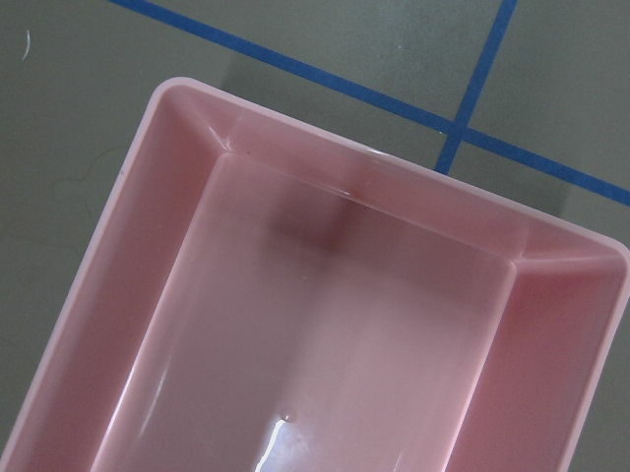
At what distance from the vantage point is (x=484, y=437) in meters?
0.28

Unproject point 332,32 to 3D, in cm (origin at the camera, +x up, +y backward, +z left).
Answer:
(14.5, -32.6, -1.1)

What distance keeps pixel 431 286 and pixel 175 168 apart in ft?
0.60

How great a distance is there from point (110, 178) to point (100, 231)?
4.79 inches

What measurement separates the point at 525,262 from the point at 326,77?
0.18 meters

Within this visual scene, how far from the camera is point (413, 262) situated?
312mm

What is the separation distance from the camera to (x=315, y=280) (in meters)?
0.31

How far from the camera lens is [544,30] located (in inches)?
12.77

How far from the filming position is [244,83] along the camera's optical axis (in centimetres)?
32.5

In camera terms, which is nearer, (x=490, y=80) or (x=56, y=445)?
(x=56, y=445)

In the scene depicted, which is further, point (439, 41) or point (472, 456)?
point (439, 41)

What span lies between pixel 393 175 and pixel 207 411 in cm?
20.2

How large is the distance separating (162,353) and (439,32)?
297mm

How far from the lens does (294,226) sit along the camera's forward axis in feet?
1.03

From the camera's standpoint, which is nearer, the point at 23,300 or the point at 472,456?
the point at 472,456

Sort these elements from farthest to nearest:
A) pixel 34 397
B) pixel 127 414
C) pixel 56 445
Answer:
pixel 127 414 > pixel 56 445 > pixel 34 397

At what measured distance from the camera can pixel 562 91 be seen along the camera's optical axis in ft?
1.05

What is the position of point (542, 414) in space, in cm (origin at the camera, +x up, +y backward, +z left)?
(-9.3, -23.3, -11.6)

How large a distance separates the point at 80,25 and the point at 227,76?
0.12 metres

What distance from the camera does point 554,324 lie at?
252 mm

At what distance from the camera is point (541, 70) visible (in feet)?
1.06

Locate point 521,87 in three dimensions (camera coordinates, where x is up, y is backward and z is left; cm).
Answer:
(10.5, -32.2, -14.5)

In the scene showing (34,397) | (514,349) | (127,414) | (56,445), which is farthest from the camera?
(127,414)
